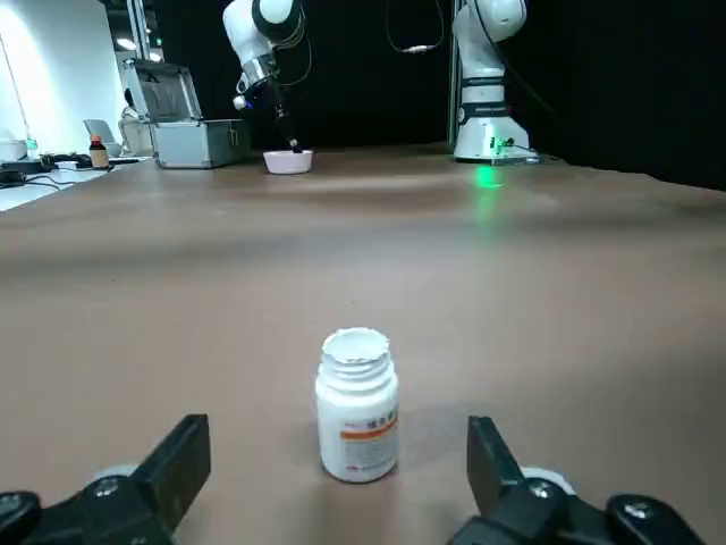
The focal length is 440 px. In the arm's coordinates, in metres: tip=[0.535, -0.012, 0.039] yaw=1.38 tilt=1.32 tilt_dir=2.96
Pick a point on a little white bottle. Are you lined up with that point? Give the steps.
Little white bottle: at (359, 404)
Going straight down, the gripper lands at: (348, 503)
Offset right in the image: about 0.005 m
Offset up in the image: about 0.009 m
Image right, in the arm's axes = (cos(yaw), sin(yaw)) = (cos(1.38), sin(1.38)) = (0.190, 0.982)
Image up, in the arm's axes = (-sin(yaw), cos(yaw)) = (-0.982, 0.190)
Move = offset right * image right + offset up * image up = 0.005 * (0.190, 0.982) + 0.009 * (-0.982, 0.190) = (-0.008, 0.007) m
Target = tip + move = (0.535, -0.012) + (-0.008, 0.007) = (0.527, -0.005) m
Distance to move = sqrt((-0.008)^2 + 0.007^2) = 0.011 m
Lined up (within 0.02 m)? 0.011 < 0.02, so yes
